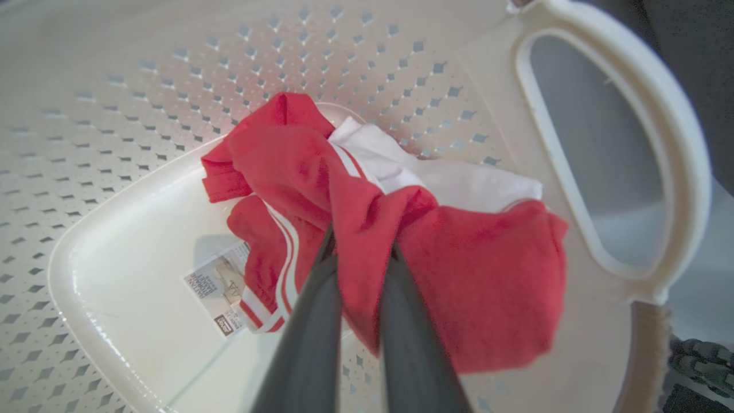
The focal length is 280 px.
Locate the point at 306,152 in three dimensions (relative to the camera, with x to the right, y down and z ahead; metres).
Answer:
(-0.023, -0.018, 0.112)

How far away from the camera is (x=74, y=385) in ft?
0.527

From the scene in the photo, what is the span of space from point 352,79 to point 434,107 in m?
0.051

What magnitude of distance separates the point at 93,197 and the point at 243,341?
0.139 meters

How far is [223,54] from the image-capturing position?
119mm

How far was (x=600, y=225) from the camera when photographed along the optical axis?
28.6 centimetres

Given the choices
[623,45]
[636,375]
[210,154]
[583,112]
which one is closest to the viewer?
[623,45]

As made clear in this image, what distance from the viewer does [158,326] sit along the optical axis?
0.196 meters

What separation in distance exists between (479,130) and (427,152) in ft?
0.139

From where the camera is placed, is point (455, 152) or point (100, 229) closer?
point (455, 152)

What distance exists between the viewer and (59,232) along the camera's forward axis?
16.7 cm

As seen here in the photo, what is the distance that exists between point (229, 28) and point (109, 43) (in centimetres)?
3.9

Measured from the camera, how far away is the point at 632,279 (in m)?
0.097

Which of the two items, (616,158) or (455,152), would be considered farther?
(616,158)

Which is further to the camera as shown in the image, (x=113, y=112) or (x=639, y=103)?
(x=113, y=112)

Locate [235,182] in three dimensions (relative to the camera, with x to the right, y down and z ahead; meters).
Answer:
(-0.089, -0.010, 0.192)

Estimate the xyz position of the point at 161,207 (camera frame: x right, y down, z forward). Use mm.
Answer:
(-143, 7, 194)

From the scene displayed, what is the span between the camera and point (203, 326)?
0.665ft

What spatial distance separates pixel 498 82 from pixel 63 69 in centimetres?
14.8

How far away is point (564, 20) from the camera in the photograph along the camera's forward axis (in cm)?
7.6

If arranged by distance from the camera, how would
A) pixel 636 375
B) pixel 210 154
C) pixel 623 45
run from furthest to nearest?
pixel 210 154 > pixel 636 375 > pixel 623 45

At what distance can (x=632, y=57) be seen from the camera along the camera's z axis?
6.8cm
